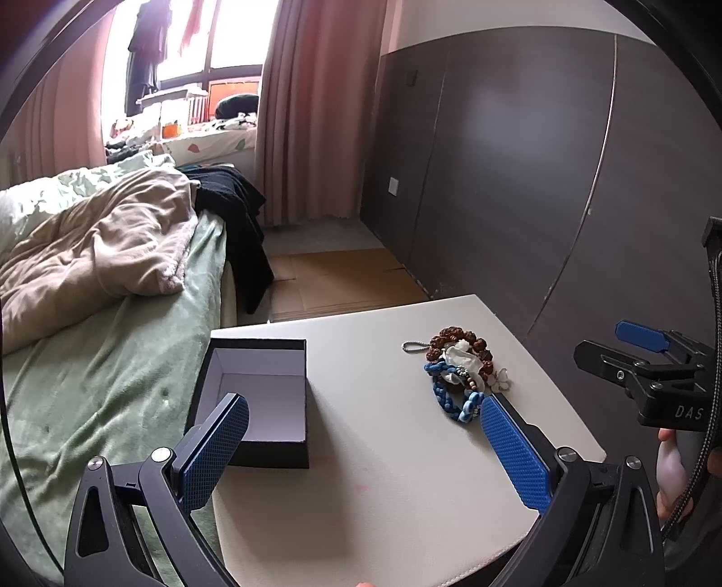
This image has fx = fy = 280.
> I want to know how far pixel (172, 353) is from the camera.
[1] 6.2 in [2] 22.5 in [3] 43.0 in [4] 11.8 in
4
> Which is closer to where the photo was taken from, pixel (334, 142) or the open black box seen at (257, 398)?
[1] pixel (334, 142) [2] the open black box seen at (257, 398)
2
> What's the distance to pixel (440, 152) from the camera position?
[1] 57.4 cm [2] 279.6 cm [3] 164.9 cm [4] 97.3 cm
4
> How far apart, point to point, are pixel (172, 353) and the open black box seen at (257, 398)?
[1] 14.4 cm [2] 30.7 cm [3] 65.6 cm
1
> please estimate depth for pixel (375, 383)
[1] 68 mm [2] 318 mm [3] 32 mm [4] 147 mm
2
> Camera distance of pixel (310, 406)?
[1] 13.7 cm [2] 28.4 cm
2
